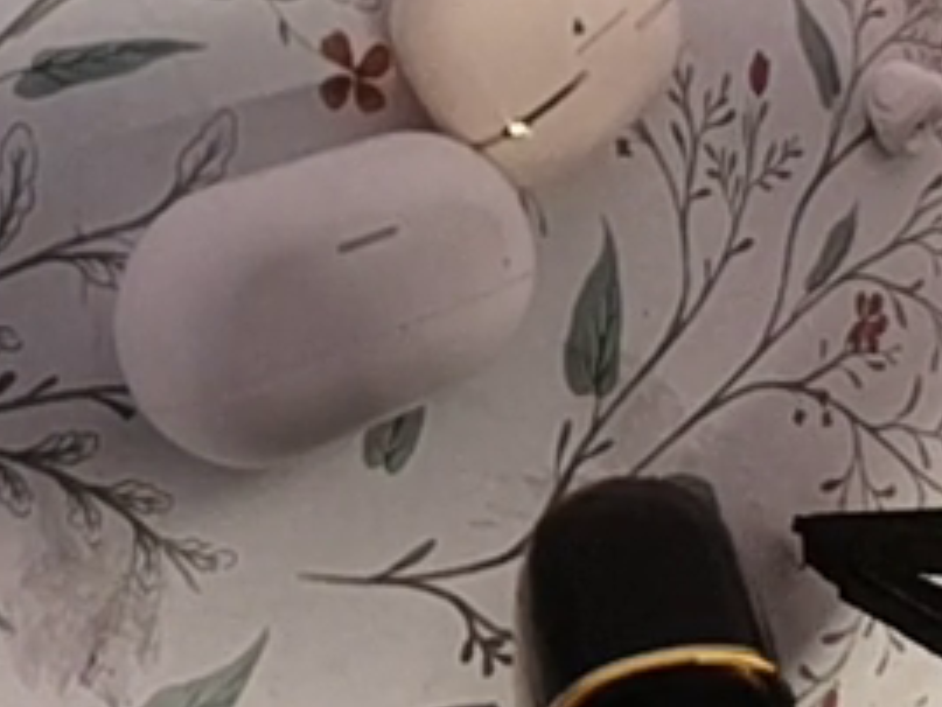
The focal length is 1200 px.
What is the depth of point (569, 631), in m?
0.09
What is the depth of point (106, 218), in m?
0.17
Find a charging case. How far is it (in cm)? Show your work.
Pixel: (306, 299)
Edge pixels: (282, 165), (368, 424)
Span in the image = sqrt((368 - 282)**2 + (424 - 165)**2) = 273 px
Actual span ~ 3.8 cm
Distance = focal length * actual span / span in the image = 1200 * 3.8 / 273 = 16.7 cm
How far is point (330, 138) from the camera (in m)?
0.19
